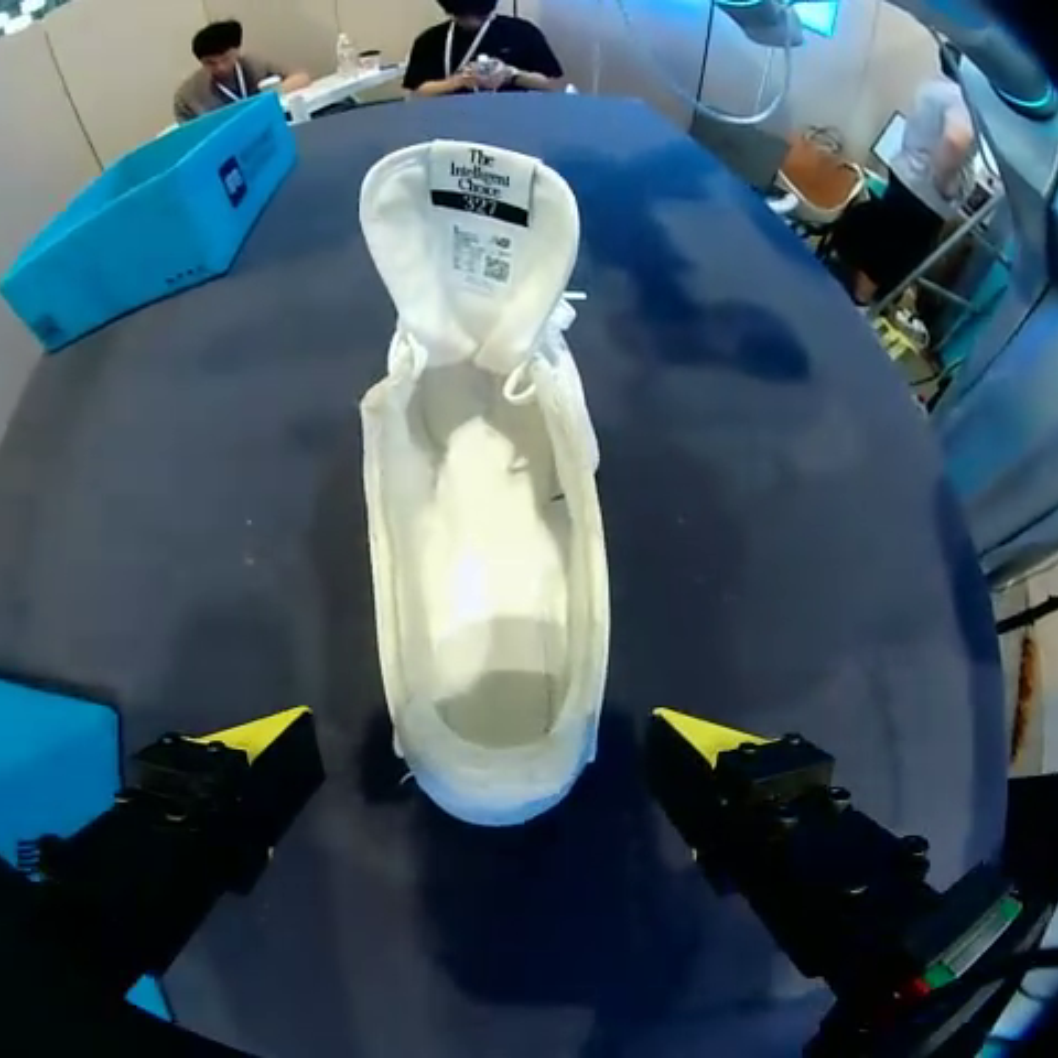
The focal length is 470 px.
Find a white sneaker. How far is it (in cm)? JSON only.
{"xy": [479, 554], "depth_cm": 22.2}
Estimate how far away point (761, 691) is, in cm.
20.3
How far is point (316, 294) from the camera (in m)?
0.333
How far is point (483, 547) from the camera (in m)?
0.223
